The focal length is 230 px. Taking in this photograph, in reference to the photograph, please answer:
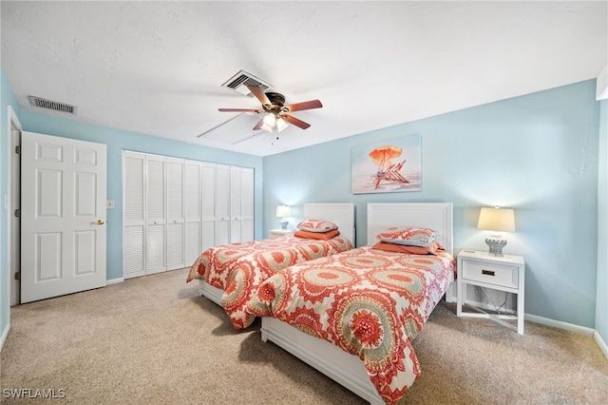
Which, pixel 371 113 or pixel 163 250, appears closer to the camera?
pixel 371 113

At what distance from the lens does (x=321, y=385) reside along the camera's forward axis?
5.15 ft

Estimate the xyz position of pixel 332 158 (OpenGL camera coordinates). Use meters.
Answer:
(0.51, 0.80, -4.24)

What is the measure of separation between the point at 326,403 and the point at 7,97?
3.80m

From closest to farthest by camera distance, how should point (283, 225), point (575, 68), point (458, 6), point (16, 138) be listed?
point (458, 6) < point (575, 68) < point (16, 138) < point (283, 225)

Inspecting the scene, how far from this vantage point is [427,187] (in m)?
3.17

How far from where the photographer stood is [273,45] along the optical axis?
1731mm

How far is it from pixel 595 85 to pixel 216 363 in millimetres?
4123

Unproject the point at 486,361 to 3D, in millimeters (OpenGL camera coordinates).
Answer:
(1413, -1230, -1800)

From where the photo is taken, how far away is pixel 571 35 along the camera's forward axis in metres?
1.64

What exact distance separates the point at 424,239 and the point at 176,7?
9.78 feet

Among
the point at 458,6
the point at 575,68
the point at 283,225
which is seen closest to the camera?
the point at 458,6

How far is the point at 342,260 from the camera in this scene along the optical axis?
240 cm

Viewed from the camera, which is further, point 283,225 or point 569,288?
point 283,225

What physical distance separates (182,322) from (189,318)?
4.0 inches

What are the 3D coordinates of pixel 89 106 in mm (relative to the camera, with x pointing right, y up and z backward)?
(-2568, 1156, -2791)

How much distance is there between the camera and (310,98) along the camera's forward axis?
2555 mm

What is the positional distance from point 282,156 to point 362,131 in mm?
2008

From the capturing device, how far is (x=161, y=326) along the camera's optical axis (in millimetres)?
2287

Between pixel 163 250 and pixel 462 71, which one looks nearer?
pixel 462 71

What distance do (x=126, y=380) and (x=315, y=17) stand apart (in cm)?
273

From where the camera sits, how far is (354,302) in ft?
4.87

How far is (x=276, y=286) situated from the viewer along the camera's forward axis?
6.21 feet
